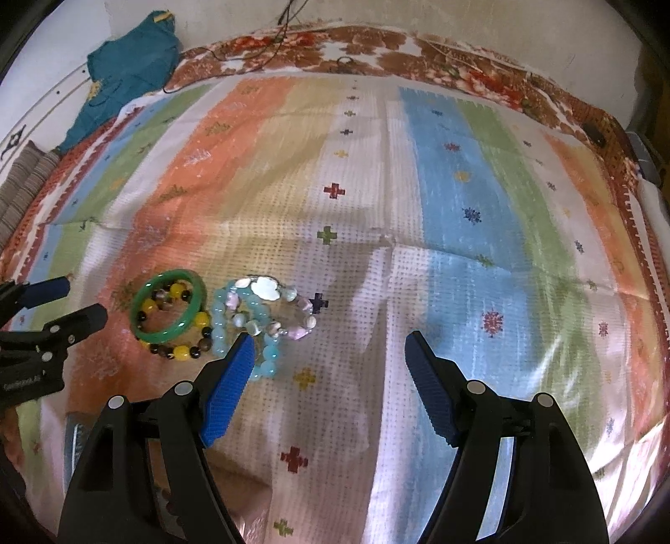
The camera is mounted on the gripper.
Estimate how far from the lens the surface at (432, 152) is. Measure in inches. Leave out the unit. 10.9
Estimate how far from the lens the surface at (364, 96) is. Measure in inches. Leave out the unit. 13.8
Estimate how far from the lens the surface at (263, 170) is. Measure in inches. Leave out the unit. 10.1
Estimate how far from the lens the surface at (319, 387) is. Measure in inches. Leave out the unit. 6.2
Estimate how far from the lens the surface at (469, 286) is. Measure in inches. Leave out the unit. 7.4
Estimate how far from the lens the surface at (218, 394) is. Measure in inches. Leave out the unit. 2.8
